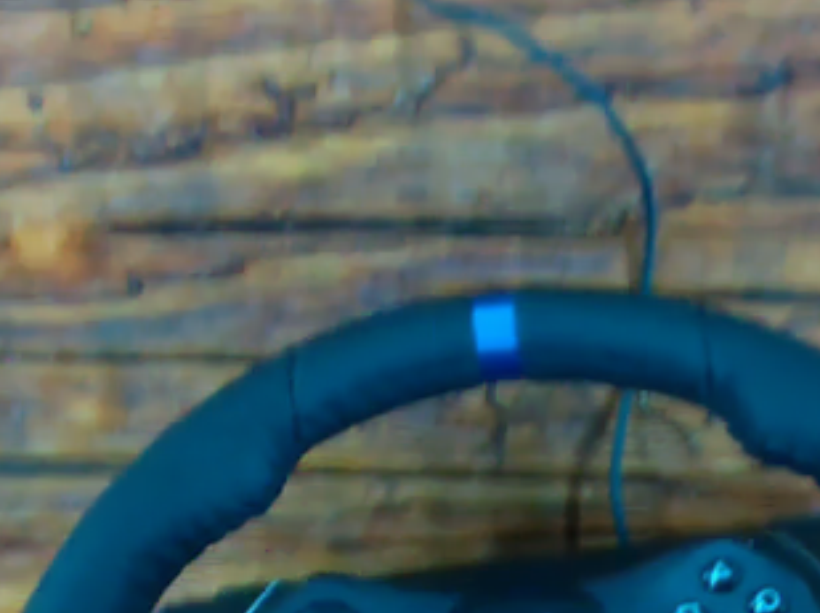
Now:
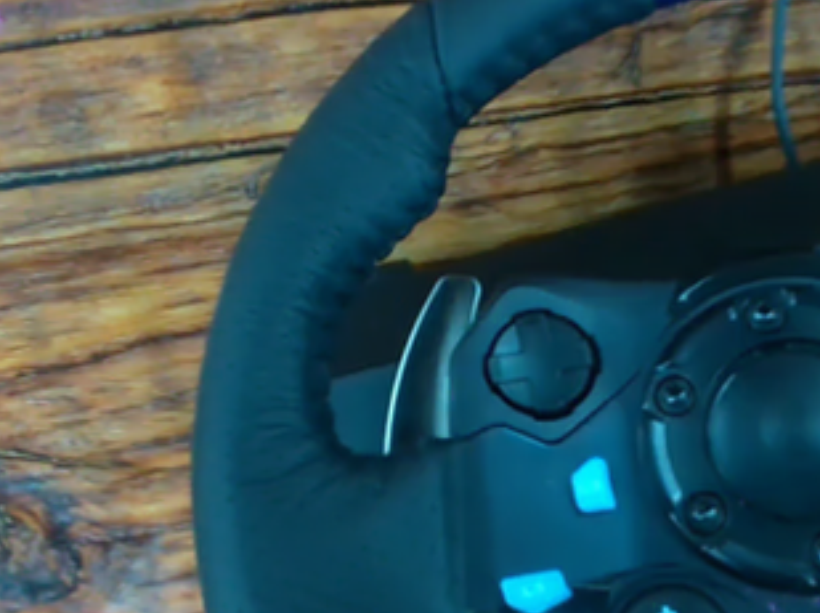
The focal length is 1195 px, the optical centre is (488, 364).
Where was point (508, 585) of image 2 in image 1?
out of view
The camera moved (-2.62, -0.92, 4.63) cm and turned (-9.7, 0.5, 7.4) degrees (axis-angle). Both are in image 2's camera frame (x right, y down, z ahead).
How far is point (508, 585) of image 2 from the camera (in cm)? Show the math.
In image 1: out of view, so can't triangulate
Depth ≈ 26.2 cm
